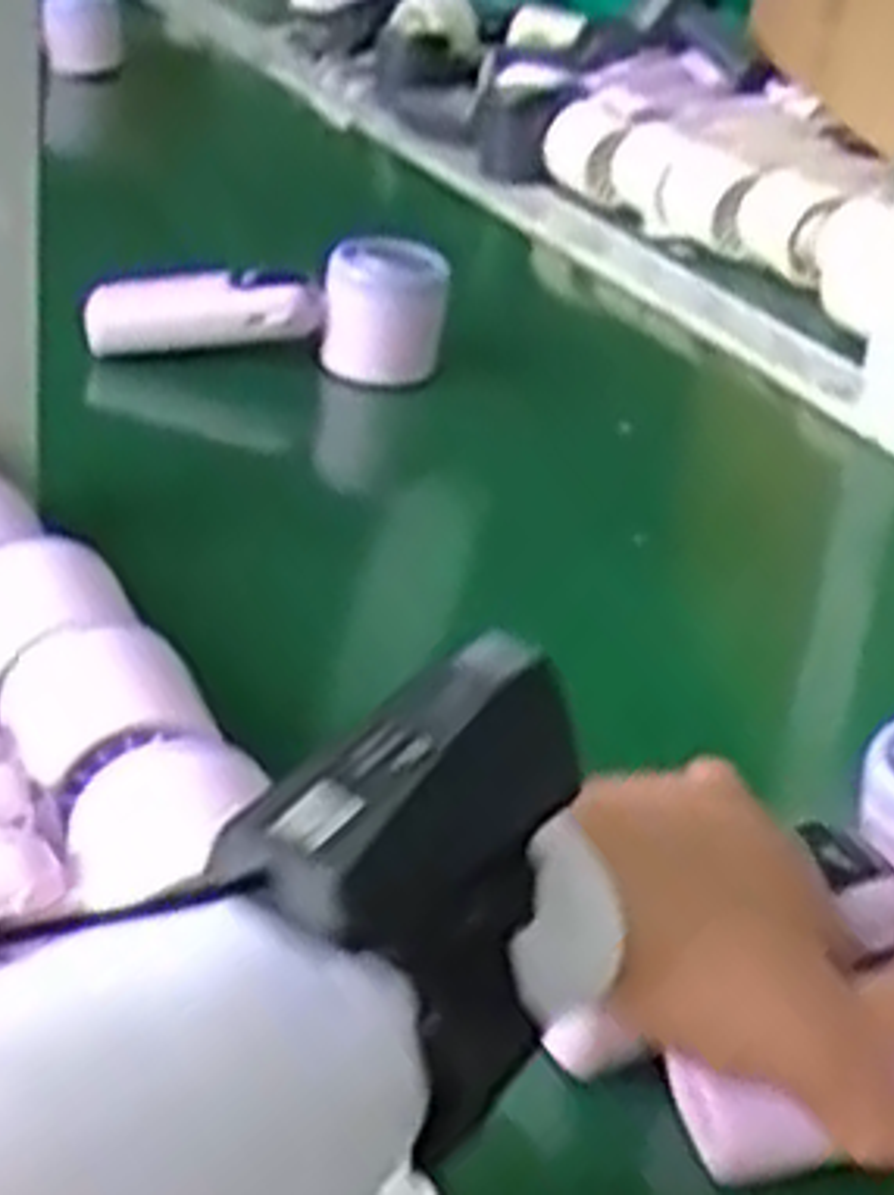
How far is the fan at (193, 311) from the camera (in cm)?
88.2
